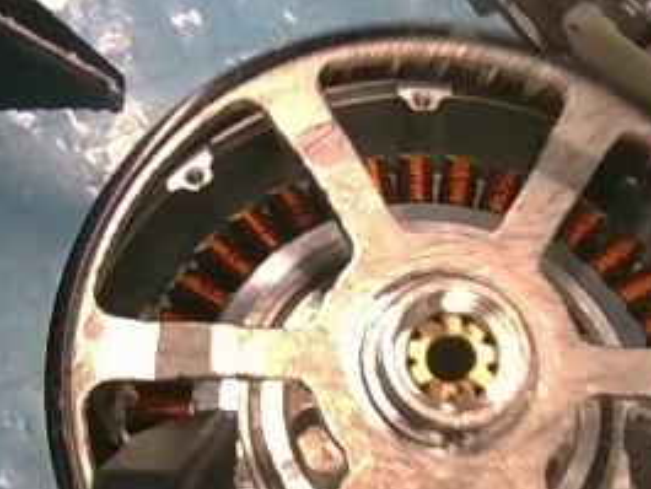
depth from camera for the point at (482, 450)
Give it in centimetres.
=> About 11.6 cm.
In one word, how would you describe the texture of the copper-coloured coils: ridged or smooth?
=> Ridged
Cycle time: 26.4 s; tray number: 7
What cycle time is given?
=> The cycle time given is 26.4 s.
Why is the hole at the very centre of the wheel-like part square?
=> The hole at the centre is round, not square.
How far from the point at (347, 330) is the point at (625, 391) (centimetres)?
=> About 3.5 cm.
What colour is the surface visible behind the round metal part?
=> Mottled light blue
